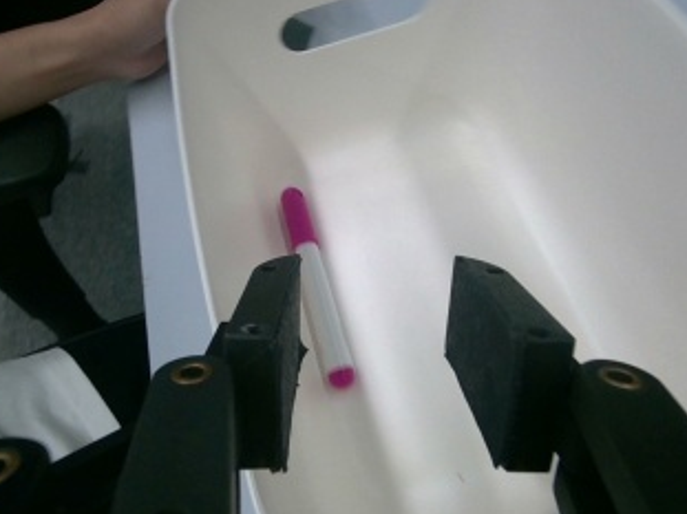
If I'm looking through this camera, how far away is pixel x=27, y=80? Close to 0.341 m.
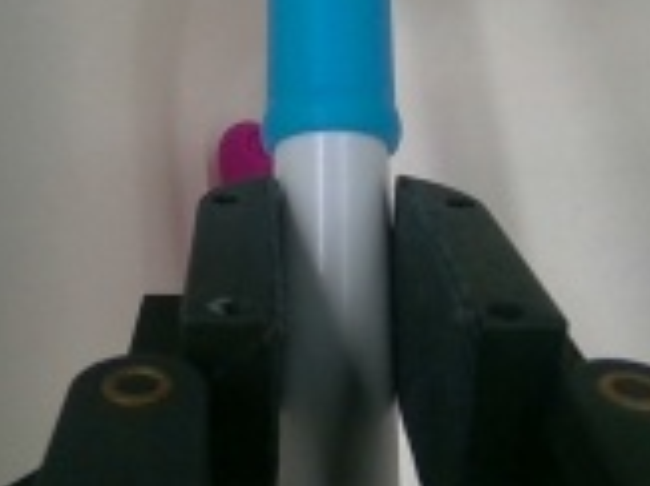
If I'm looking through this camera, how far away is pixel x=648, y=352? Close to 0.196 m.
